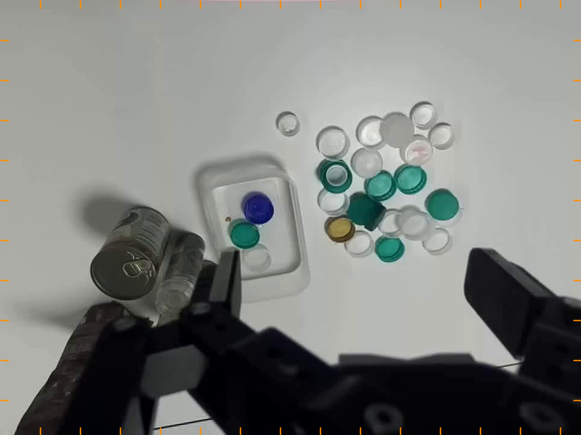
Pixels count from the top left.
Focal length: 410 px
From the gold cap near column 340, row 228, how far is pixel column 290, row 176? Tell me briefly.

Around 107 millimeters, point to point.

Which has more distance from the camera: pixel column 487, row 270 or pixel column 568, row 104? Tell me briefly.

Probably pixel column 568, row 104.

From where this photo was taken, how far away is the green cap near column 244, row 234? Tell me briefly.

Around 570 millimeters.

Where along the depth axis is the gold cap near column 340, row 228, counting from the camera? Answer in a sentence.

Its depth is about 586 millimeters.

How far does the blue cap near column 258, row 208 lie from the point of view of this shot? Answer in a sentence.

It's about 555 millimeters away.

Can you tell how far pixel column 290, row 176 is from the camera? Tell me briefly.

548 millimeters.

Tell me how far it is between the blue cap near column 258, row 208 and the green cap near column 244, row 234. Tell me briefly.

45 millimeters

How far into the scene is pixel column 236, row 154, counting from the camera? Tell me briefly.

Depth: 529 millimeters.

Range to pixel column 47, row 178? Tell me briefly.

Approximately 520 millimeters.

